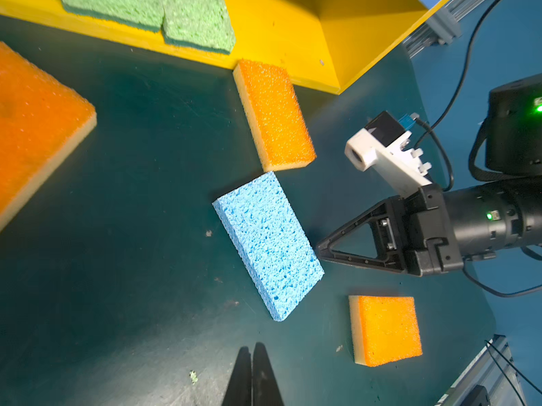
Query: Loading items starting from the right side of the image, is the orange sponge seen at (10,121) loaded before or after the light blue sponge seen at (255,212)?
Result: after
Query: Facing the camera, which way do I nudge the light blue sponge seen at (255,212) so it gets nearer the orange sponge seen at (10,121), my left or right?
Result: right
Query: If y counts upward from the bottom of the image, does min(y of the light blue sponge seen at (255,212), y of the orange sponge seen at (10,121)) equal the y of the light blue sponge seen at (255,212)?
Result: yes
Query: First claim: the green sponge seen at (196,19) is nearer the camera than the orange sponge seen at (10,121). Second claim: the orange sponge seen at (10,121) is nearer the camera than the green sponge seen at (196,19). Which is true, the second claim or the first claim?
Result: the second claim
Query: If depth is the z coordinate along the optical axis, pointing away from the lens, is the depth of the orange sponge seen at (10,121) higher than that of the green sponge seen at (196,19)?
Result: no
